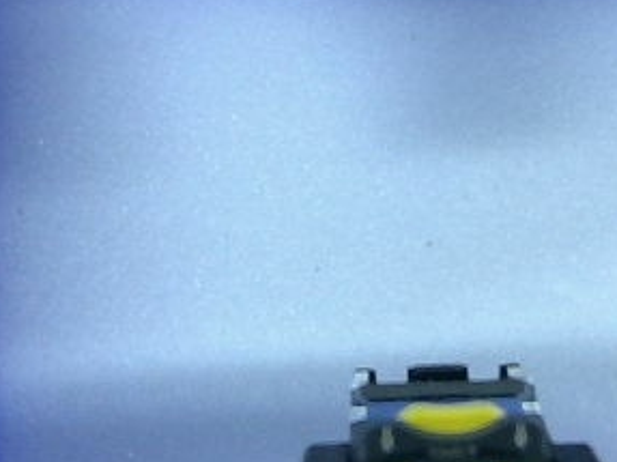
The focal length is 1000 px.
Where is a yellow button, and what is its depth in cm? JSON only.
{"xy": [435, 417], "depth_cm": 15.1}
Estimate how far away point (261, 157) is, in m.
0.253
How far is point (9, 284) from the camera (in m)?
0.247
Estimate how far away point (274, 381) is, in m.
0.259
